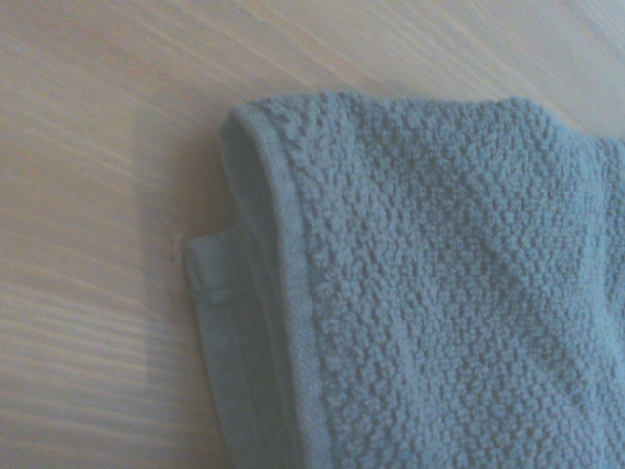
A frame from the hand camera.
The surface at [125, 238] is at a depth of 12.9 cm.
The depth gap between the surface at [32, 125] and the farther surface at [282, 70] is 4.0 cm.
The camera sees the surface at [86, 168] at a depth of 12.6 cm.
